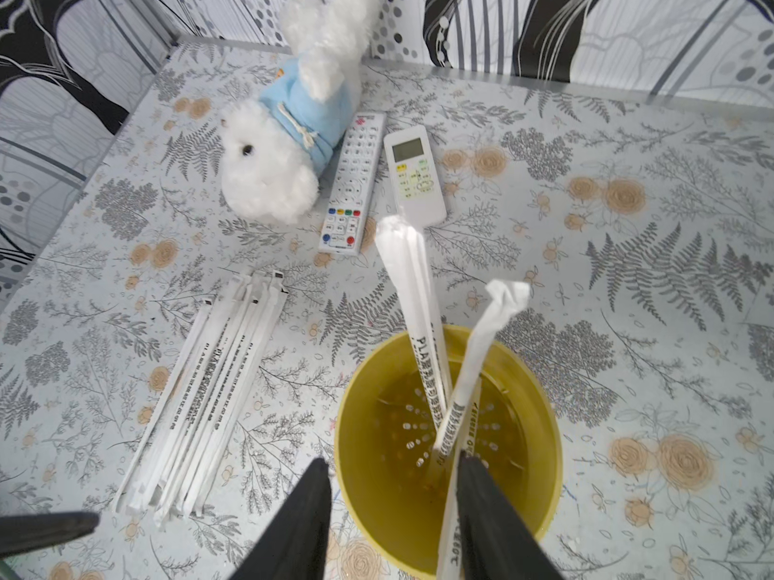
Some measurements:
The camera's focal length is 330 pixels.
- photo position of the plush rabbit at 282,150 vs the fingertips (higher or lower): higher
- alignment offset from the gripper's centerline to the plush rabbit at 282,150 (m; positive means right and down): (-0.12, -0.06)
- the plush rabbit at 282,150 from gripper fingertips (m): 0.33
